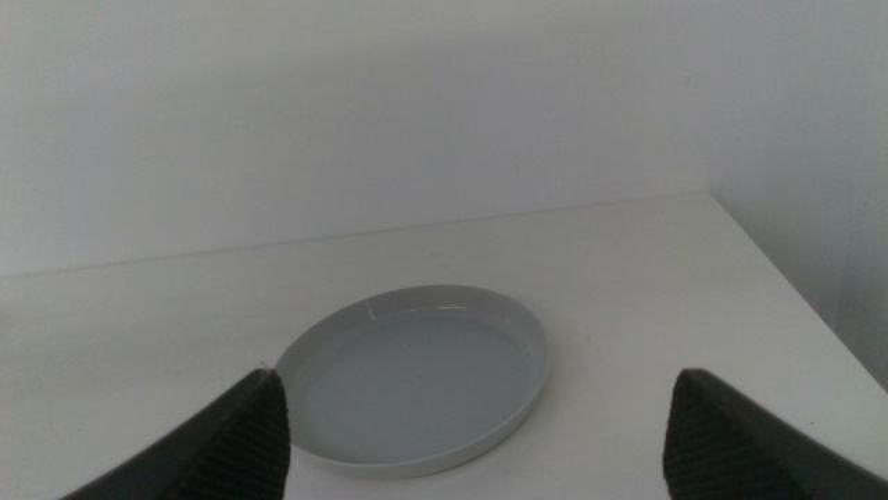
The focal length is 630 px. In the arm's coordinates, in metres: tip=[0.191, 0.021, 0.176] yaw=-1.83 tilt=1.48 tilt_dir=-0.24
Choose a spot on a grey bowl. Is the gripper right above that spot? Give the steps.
Grey bowl: pixel (414, 370)
Where the gripper would land: below the image
Gap right in the image ≈ -0.050 m
Gap up in the image ≈ 0.258 m
Image right, in the arm's axes = (cos(yaw), sin(yaw)) = (cos(-1.83), sin(-1.83)) = (-0.256, -0.967)
Image up, in the arm's axes = (-sin(yaw), cos(yaw)) = (0.967, -0.256)
Move = gap right * image right + gap up * image up = -0.050 * (-0.256, -0.967) + 0.258 * (0.967, -0.256) = (0.262, -0.018) m
Goal = tip + move = (0.191, 0.021) + (0.262, -0.018) = (0.453, 0.003) m
Length of the move = sqrt(0.262^2 + (-0.018)^2) = 0.263 m
Lined up (within 0.02 m)? 0.263 >= 0.02, so no
